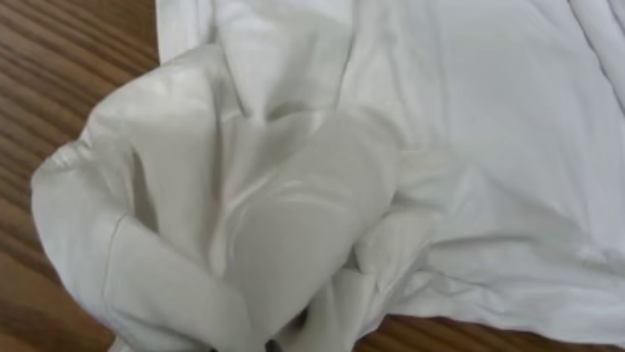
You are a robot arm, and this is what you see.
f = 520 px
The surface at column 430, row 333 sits 29 cm from the camera.
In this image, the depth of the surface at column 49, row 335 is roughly 21 cm.
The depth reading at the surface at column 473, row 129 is 28 cm.
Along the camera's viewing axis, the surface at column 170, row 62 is 22 cm out.
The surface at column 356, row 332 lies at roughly 24 cm from the camera.
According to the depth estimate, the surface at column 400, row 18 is 27 cm from the camera.
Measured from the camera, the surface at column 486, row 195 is 28 cm away.
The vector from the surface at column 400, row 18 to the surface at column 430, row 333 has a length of 17 cm.
